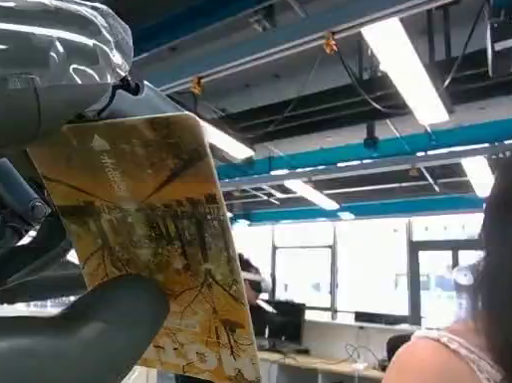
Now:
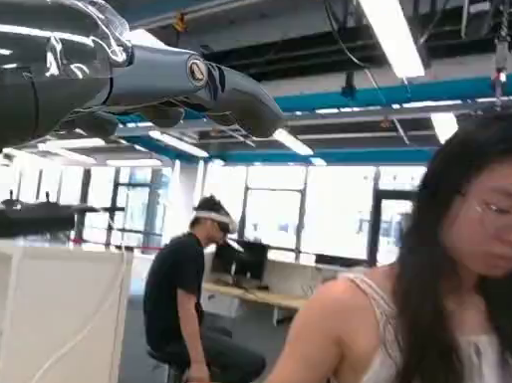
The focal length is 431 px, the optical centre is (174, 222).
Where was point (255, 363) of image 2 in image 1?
out of view
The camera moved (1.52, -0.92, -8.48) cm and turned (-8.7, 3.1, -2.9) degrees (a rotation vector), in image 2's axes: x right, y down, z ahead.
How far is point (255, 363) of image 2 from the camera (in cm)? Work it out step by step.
In image 1: out of view, so can't triangulate
Depth by eye ≈ 179.6 cm
